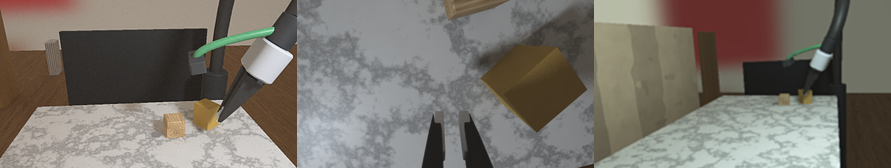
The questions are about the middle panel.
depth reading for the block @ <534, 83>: 122 mm
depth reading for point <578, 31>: 173 mm
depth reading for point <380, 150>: 180 mm
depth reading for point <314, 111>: 164 mm
